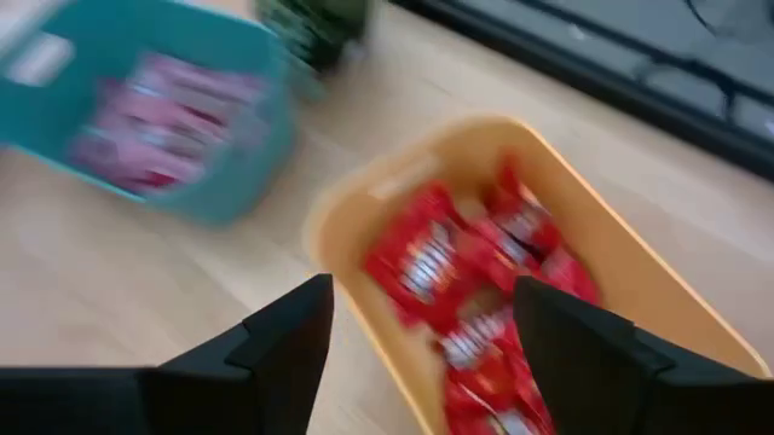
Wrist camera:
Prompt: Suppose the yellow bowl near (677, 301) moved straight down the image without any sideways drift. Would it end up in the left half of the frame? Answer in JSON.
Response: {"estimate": "no"}

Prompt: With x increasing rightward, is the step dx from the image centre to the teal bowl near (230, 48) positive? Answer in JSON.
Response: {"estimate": "no"}

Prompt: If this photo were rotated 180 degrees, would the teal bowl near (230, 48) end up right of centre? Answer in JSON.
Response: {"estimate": "yes"}

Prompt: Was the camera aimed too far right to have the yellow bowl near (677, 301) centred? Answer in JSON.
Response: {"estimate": "no"}

